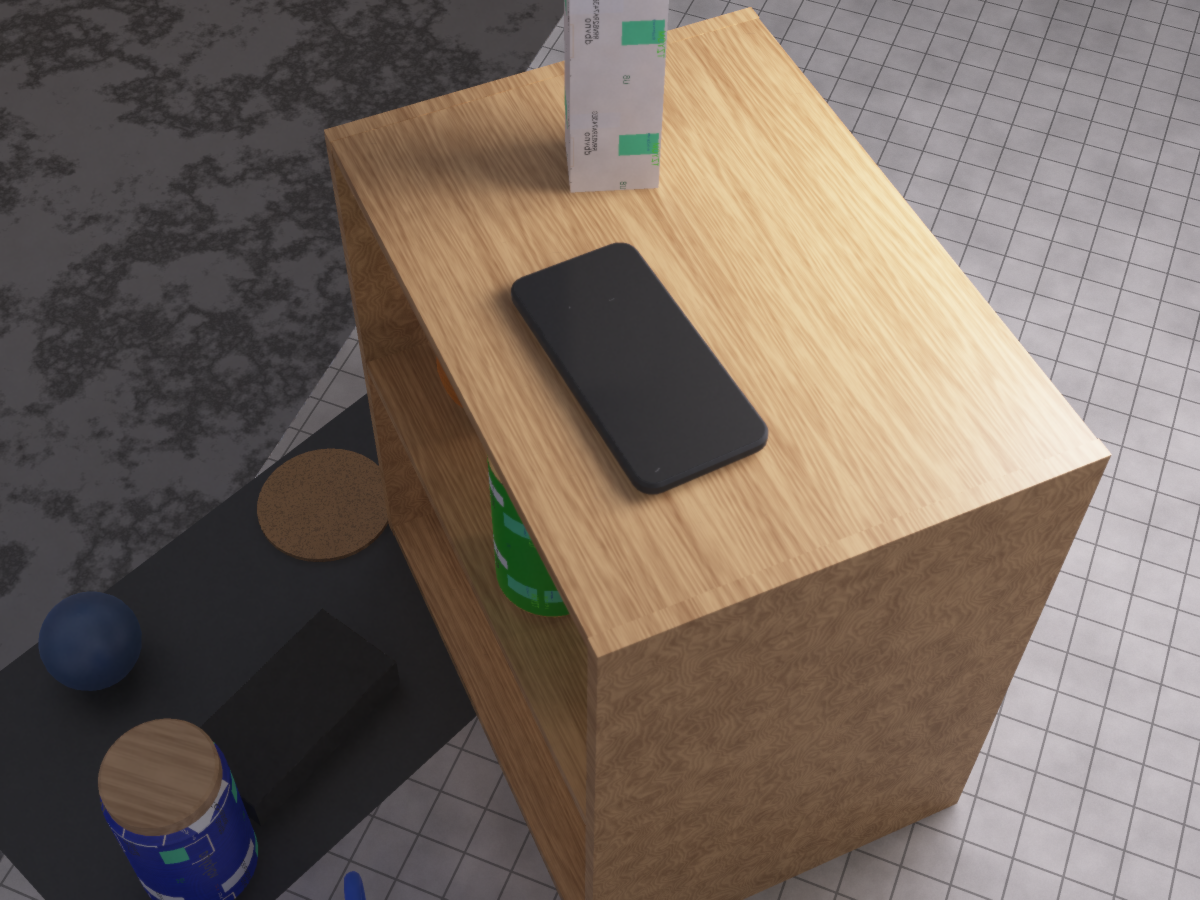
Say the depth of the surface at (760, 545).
721 mm
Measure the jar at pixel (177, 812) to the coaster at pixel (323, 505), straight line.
330 mm
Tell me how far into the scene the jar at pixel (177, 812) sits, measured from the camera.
909 mm
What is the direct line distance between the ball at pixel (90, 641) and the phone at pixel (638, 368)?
482 mm
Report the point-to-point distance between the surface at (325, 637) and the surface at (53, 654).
177 mm
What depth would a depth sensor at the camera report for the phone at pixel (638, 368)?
772 mm
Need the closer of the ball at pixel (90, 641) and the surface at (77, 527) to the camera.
The ball at pixel (90, 641)
